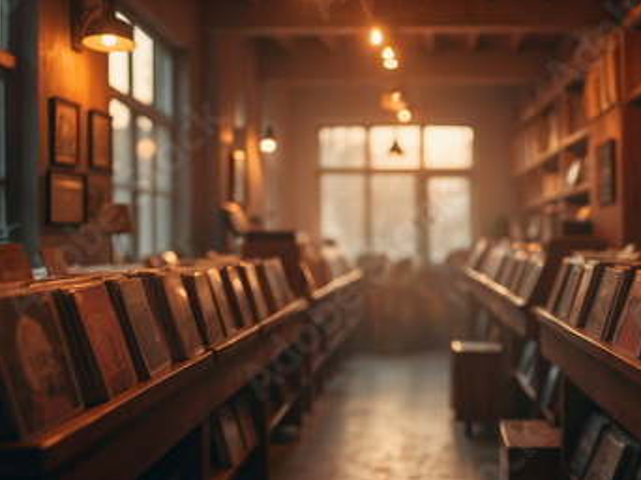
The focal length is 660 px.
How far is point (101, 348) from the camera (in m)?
1.641
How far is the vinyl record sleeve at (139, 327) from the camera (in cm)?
188.7
